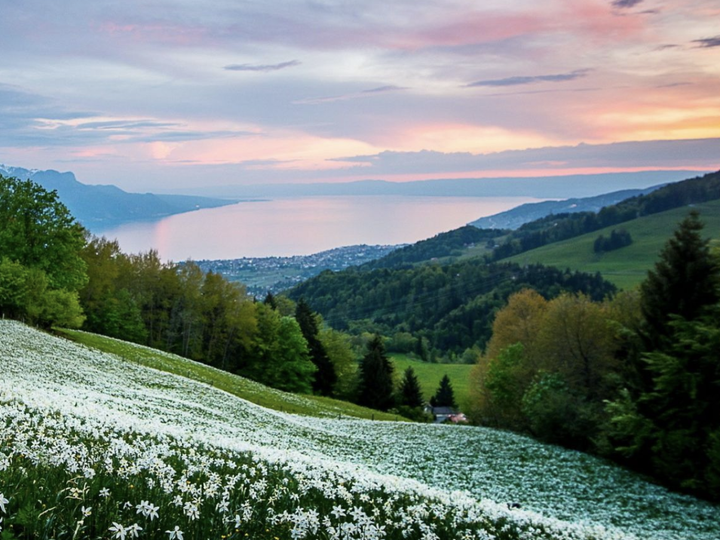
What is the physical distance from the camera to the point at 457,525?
39.1ft

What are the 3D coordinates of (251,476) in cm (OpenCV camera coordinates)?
(-253, 482, 1270)

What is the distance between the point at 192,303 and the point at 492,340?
135ft

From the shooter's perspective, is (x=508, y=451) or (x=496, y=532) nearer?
(x=496, y=532)

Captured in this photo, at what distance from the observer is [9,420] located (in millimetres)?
12250

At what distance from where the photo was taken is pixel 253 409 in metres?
37.7

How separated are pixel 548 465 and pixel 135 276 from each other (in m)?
65.2

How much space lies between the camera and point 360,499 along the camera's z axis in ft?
39.4

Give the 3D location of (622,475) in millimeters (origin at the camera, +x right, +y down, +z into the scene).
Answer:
(13868, 10926, 29730)

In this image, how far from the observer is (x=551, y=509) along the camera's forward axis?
20568 millimetres

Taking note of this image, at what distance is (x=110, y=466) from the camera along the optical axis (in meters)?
9.88

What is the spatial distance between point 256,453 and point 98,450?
6411 millimetres

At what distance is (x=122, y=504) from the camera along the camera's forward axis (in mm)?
8425

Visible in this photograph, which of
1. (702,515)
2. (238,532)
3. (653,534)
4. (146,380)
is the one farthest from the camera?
(146,380)

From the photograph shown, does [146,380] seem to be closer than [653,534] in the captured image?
No

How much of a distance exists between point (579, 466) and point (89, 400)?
25.4 m

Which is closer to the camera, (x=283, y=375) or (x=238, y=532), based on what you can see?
(x=238, y=532)

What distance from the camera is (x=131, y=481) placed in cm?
961

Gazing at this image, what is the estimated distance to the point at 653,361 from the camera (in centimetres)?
2932

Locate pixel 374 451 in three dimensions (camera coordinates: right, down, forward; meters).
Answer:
(0.78, 9.90, 29.90)

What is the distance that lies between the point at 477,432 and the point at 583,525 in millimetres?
25908

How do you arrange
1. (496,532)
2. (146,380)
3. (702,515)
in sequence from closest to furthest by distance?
1. (496,532)
2. (702,515)
3. (146,380)

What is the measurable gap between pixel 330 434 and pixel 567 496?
596 inches
